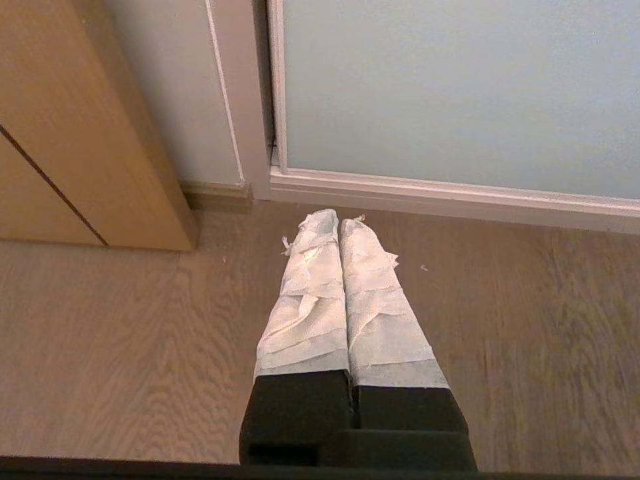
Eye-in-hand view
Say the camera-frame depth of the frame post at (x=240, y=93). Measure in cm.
56.2 centimeters
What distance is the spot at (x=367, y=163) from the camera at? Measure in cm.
72.9 centimeters
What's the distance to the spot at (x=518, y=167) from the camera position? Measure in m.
0.707 meters
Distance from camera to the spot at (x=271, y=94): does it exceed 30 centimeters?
yes
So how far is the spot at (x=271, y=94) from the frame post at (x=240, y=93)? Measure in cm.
7.7 centimeters
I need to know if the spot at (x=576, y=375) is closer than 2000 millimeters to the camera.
yes
